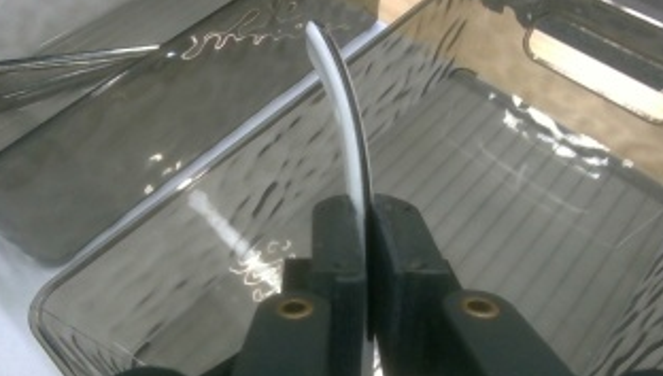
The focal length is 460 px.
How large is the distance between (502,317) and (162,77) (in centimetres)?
18.0

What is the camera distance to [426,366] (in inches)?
3.07

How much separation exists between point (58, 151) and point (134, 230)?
61 millimetres

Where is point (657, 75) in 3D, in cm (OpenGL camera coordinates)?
(15.3, 5.3, -22.1)

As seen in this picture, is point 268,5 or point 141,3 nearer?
point 268,5

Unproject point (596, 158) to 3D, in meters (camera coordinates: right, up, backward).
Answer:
(0.147, 0.016, -0.260)

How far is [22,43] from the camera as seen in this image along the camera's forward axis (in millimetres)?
294

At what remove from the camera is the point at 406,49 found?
9.09 inches

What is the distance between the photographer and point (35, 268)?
0.722 ft

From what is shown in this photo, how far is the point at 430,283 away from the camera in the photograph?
7.5cm

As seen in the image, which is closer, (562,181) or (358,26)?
(562,181)

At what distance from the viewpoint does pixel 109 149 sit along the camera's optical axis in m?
0.20

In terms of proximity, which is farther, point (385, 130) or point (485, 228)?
point (385, 130)

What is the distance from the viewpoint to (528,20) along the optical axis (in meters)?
0.25

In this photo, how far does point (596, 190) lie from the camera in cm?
24.8

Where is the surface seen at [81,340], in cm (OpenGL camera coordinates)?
(-8.3, -5.1, -14.9)

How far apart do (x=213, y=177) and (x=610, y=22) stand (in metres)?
0.20

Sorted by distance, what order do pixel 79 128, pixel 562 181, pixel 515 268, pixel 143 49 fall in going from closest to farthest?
pixel 79 128 < pixel 515 268 < pixel 562 181 < pixel 143 49

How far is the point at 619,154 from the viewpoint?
259 mm

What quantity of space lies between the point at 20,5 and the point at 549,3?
305 mm

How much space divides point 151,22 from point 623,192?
0.31m

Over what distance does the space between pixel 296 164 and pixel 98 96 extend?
0.09m

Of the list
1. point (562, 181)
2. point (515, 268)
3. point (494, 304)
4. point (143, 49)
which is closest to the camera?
point (494, 304)
